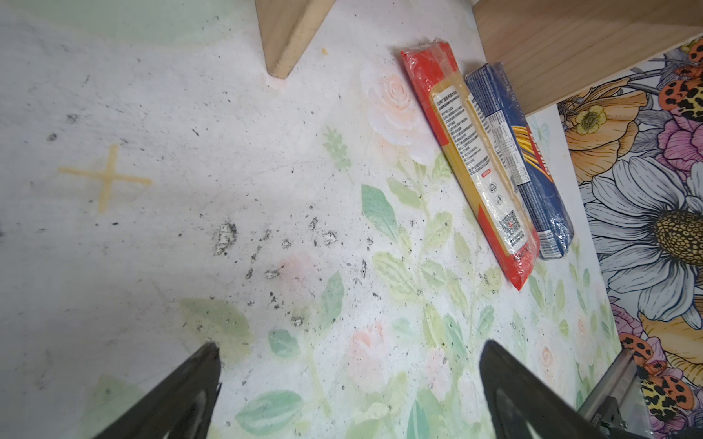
**Question:** Along the viewing direction, how far away is the red-ended pack at (469, 156)? Tell me briefly.
**Answer:** Approximately 11.2 inches.

**Question:** Along the viewing direction, how far away is the spot at (152, 144)? Tell me briefly.
**Answer:** Approximately 5.5 inches.

**Question:** Along the viewing direction, how far away is the spot at (159, 112)? Tell me briefly.
**Answer:** Approximately 5.7 inches.

**Question:** Along the viewing direction, how far away is the spot at (293, 400)? Tell me briefly.
**Answer:** Approximately 6.3 inches.

**Question:** Along the viewing direction, how far away is the spot at (258, 269)? Tell me briefly.
**Answer:** Approximately 6.3 inches.

**Question:** Along the viewing direction, how far away is the spot at (339, 368)? Tell me briefly.
**Answer:** Approximately 7.1 inches.

**Question:** What's the length of the vector from the spot at (159, 112) to the red-ended pack at (469, 156)? Tell me briefly.
**Answer:** Straight line: 10.7 inches.

**Question:** In this image, which is closer: the spot at (358, 2) or the spot at (322, 12)? Tell me briefly.
**Answer:** The spot at (322, 12).

